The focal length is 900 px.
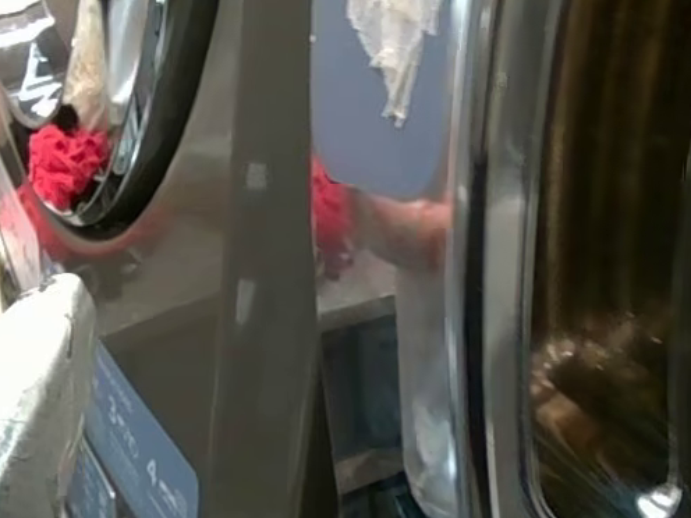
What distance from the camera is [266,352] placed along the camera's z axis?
385mm

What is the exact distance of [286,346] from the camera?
380mm

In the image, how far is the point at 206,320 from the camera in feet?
1.304

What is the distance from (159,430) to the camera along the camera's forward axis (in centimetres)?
45.2

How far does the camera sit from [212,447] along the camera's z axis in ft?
1.384

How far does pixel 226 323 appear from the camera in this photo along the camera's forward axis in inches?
15.33

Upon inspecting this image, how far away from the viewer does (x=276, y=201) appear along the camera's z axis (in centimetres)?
35.4

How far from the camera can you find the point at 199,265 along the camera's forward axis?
39.0 centimetres

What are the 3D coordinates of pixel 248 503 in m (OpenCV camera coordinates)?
(-0.046, 0.117, 0.427)

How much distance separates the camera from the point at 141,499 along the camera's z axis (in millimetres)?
495

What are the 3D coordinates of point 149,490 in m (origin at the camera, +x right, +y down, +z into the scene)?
(-0.106, 0.125, 0.482)

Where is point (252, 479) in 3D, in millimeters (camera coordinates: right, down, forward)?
(-44, 104, 420)
